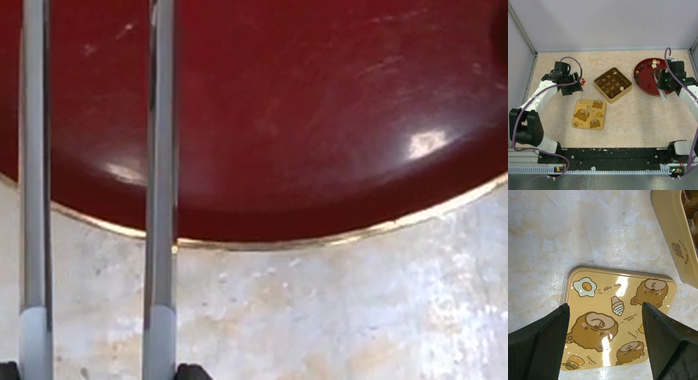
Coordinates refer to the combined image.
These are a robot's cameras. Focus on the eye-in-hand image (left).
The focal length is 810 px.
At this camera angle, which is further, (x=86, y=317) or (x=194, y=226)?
(x=86, y=317)

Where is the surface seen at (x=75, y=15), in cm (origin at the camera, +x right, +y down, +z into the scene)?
(-6.2, -6.0, 27.8)

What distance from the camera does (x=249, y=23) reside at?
27.7cm

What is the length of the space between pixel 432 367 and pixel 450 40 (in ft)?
0.360

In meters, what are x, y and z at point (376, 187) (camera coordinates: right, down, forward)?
(0.039, 0.000, 0.277)

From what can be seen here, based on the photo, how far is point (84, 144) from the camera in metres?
0.280

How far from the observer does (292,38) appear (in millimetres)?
277

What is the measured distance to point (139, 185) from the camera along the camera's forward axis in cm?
27.9

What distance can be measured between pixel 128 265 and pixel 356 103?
9.6 centimetres

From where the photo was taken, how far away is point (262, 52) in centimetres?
27.8

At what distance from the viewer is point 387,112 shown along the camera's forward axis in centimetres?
27.8

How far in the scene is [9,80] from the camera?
279 millimetres

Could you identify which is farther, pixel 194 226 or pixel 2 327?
pixel 2 327

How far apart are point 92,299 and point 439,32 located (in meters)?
0.147

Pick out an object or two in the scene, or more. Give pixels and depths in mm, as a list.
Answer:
- red plate [378, 101]: 278 mm

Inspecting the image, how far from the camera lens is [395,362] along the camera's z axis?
287mm

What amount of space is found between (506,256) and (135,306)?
128mm
